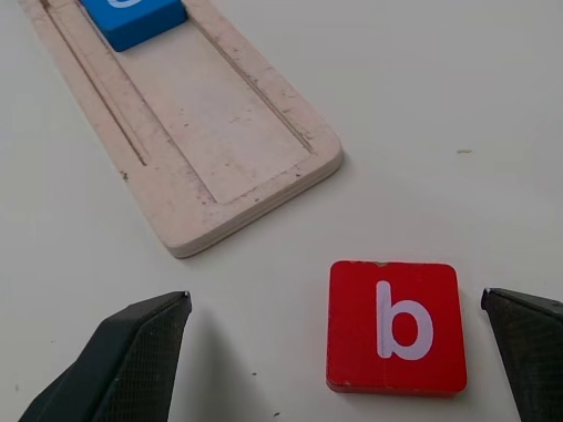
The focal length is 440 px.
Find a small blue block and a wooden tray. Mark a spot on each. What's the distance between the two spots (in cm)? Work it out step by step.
Small blue block: at (128, 21), depth ≈ 15.1 cm
Wooden tray: at (208, 136), depth ≈ 13.5 cm
Gap in the image plane ≈ 5.5 cm
Depth gap = 15.1 − 13.5 = 1.6 cm
Straight-line distance = √(gap in the image plane² + depth gap²) = √(5.5² + 1.6²) = 5.7 cm
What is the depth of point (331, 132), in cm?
12.8
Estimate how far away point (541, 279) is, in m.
0.11
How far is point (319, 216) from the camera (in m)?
0.12
